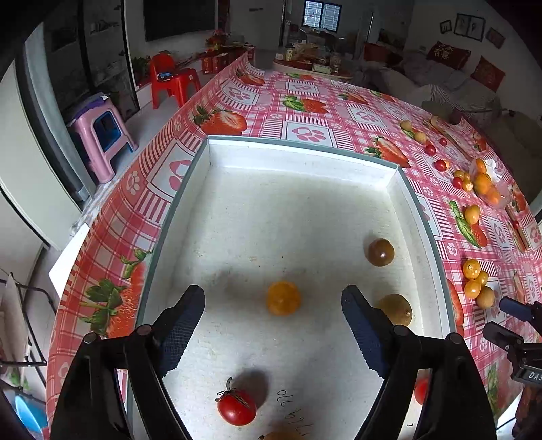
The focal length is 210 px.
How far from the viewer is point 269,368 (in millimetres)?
110

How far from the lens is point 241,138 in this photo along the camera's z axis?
18.6 cm

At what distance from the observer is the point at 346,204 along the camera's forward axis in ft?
0.633

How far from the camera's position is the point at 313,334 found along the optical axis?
0.124m

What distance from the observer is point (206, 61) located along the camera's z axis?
203.6 cm

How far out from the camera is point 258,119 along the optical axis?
28.5cm

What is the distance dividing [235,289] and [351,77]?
6.589ft

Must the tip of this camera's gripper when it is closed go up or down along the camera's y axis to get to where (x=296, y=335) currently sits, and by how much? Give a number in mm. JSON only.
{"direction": "down", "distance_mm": 33}

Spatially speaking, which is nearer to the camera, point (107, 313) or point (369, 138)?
point (107, 313)

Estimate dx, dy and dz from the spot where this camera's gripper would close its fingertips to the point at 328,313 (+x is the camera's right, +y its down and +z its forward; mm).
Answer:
(38, 22, 3)

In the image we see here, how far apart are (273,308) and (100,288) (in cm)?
11.9

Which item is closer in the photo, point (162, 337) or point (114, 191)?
point (162, 337)

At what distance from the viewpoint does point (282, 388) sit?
0.337ft

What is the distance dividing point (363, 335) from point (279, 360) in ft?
0.200

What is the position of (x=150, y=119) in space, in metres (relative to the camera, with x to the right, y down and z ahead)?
(-1.018, -0.936, 1.340)

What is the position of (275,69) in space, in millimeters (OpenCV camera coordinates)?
(22, -1427, 1433)

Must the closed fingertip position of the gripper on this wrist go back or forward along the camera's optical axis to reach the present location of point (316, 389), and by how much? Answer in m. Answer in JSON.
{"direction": "back", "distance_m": 0.028}

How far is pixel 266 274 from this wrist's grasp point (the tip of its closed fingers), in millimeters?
17

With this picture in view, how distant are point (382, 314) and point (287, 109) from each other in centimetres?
34.1

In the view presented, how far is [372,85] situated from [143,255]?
136.86 inches

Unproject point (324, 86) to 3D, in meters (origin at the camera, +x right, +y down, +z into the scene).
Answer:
(0.132, -0.375, 0.432)

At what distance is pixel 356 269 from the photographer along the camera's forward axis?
0.155 metres

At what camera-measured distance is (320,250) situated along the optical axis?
0.529ft

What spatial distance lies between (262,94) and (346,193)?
0.974 feet

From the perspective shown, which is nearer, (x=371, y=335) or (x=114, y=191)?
(x=371, y=335)

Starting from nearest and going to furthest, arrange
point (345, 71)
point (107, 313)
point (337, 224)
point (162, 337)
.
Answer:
point (162, 337) → point (107, 313) → point (337, 224) → point (345, 71)

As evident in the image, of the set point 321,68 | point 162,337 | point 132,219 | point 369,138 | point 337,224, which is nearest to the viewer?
point 162,337
